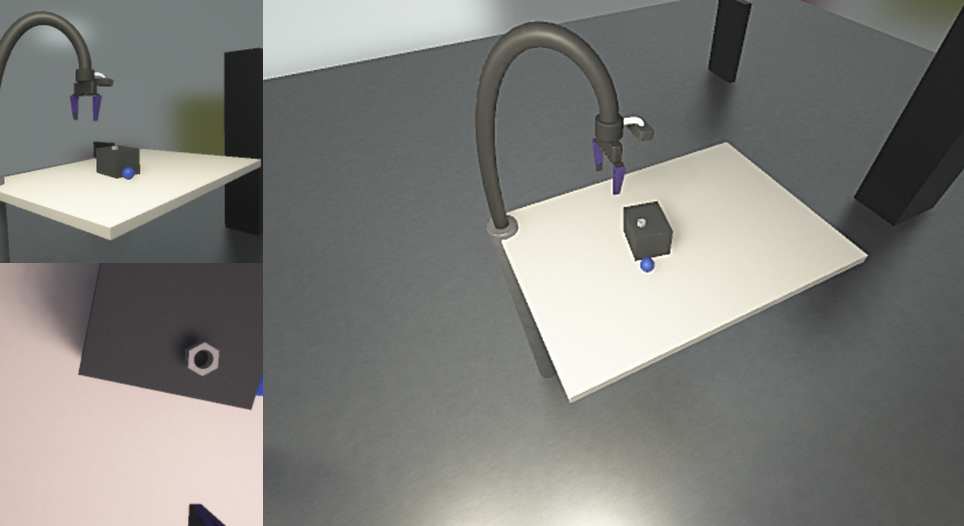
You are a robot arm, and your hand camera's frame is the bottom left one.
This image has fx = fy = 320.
Q: Which one is closer up, the point at x=72, y=479 or the box near x=182, y=312?
A: box near x=182, y=312
Q: Can you estimate how far the nut near x=209, y=363 is from the box near x=182, y=312, in centimetres? Leave out the unit.
A: 3.9
Q: What is the distance between the camera and the point at x=7, y=420, in centimetres? Leave out the unit.
A: 31.1
Q: Depth comparison between the point at x=3, y=270 and the nut near x=209, y=363: which is farther?
A: point at x=3, y=270
Q: The point at x=96, y=347 nearer to the lens than the point at x=51, y=398?
A: Yes.
Q: In this picture, how far from the camera is the point at x=120, y=291, in centimetres? Leave out the unit.
A: 21.0
